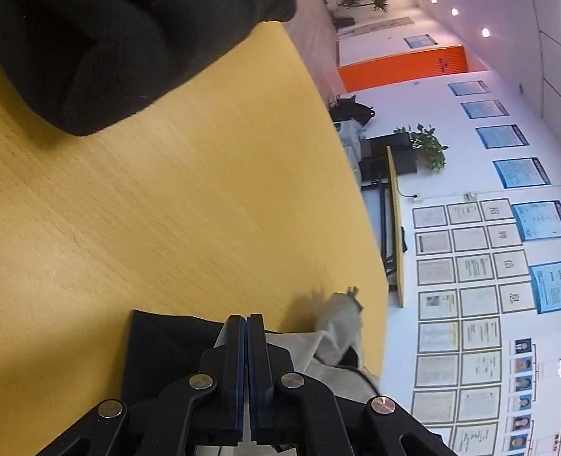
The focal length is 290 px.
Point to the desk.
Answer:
[21, 220]

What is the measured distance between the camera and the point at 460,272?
6.133ft

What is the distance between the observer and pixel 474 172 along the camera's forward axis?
2.25 m

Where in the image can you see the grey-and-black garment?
(334, 338)

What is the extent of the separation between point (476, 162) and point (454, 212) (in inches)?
26.72

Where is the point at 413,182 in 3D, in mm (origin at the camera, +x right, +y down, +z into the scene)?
(1244, -432, 2477)

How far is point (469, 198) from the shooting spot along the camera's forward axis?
2149 mm

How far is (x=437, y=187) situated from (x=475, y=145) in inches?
29.90

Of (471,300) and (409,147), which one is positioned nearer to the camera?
(471,300)

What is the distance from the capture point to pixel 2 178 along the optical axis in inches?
2.44

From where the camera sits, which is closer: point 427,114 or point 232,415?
point 232,415

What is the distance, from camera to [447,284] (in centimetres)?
187.3

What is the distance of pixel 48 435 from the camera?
6.0cm

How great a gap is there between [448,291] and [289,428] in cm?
220.4

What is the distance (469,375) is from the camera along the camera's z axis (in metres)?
1.44

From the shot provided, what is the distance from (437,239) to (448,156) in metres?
0.97

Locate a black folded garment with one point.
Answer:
(107, 26)

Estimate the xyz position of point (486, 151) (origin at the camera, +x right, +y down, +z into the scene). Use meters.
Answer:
(2.086, -0.790, 2.305)

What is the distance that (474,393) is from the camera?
1.35 metres

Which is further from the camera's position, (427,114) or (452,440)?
(427,114)
